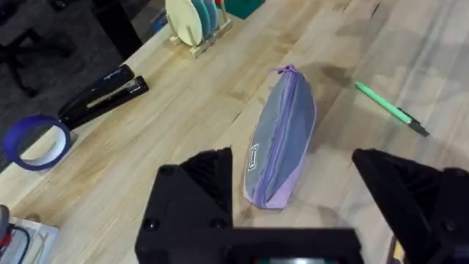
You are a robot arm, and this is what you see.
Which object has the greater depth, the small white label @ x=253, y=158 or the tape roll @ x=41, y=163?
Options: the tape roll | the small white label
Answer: the tape roll
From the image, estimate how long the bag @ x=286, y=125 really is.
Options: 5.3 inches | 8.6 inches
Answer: 8.6 inches
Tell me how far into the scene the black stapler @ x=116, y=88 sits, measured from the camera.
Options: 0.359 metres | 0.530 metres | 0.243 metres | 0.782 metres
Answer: 0.530 metres
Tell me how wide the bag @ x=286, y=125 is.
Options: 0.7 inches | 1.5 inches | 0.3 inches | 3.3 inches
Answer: 3.3 inches
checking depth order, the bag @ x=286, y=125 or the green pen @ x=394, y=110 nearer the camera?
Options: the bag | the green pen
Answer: the bag
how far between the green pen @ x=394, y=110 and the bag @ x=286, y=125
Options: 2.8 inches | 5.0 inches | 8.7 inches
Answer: 8.7 inches
